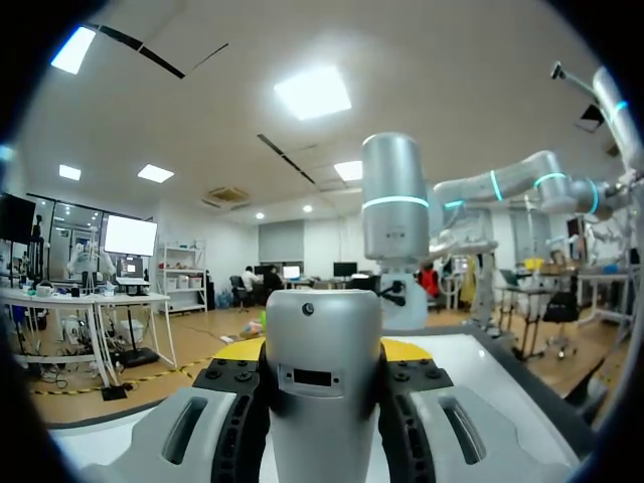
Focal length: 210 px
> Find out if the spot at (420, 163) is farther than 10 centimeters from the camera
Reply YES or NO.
YES
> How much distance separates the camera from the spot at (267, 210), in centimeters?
roughly 499 centimeters
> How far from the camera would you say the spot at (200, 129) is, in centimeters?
roughly 196 centimeters
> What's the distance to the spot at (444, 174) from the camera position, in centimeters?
roughly 325 centimeters
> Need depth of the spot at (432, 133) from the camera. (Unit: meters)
roughly 2.21 meters
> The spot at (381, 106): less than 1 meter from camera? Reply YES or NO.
NO
